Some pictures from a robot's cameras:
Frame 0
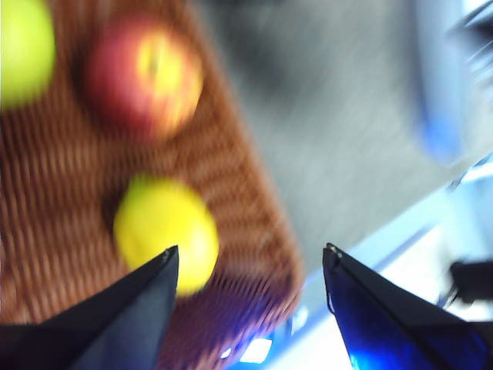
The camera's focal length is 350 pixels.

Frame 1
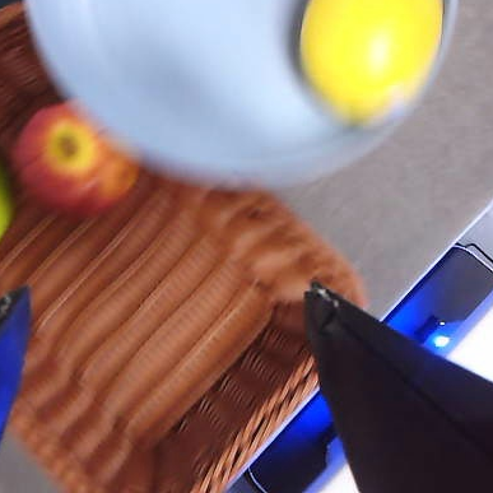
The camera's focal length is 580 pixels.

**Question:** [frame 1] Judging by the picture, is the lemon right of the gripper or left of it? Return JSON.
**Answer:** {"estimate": "right"}

